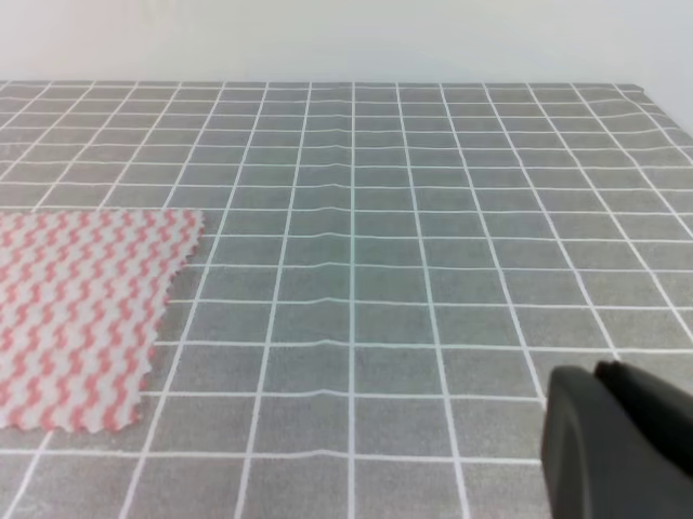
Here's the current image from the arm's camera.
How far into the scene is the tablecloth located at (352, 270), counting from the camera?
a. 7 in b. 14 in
b. 14 in
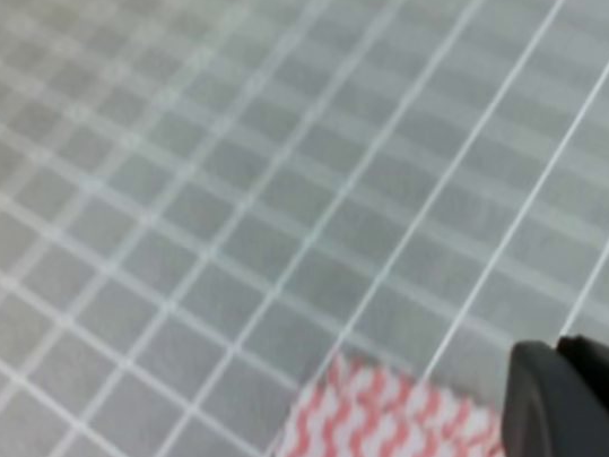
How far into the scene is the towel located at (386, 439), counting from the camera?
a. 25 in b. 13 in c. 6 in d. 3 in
b. 13 in
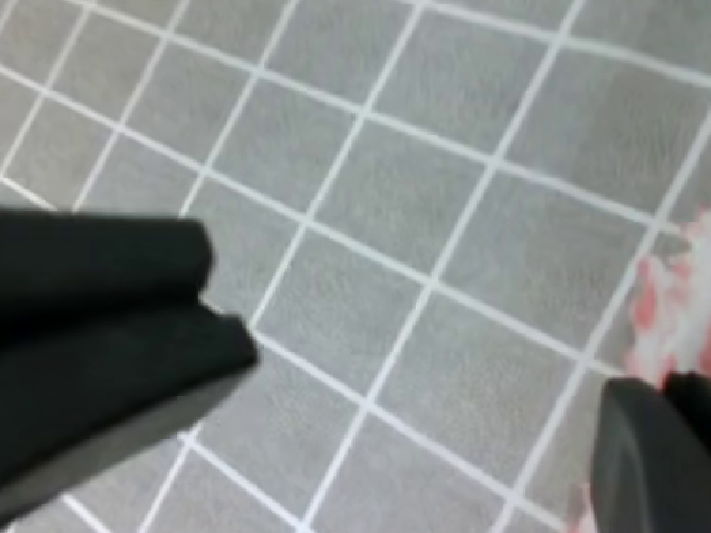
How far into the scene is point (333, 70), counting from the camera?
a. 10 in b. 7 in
a. 10 in
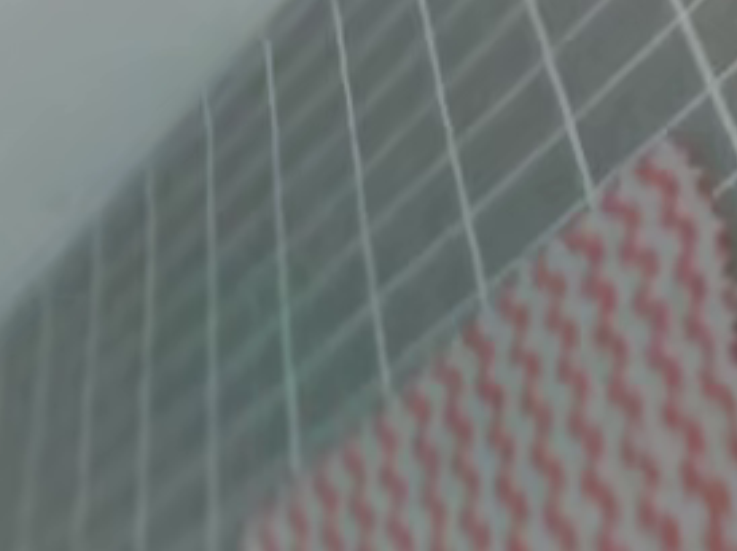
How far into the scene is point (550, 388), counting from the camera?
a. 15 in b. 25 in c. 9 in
a. 15 in
